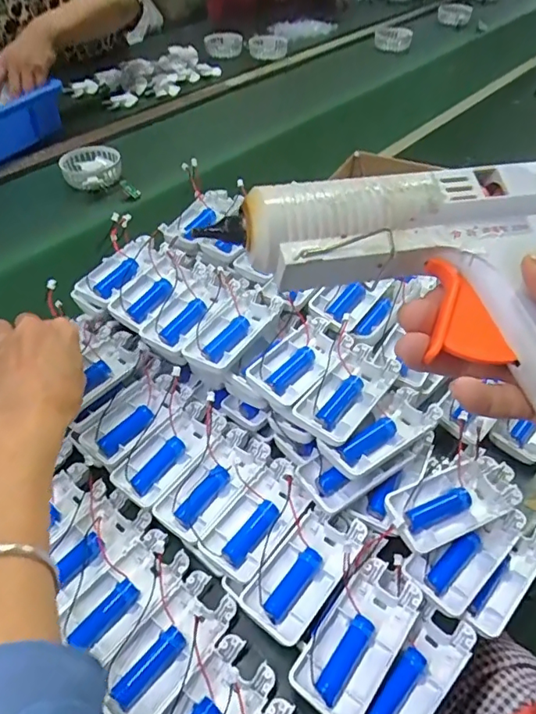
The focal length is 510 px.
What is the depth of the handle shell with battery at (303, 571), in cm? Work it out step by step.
Endpoints: (357, 519), (275, 639)
Real span ~ 9.9 cm
Span in the image = sqrt((357 - 275)**2 + (639 - 519)**2) = 145 px
Depth = focal length * real span / span in the image = 510 * 9.9 / 145 = 34.8 cm
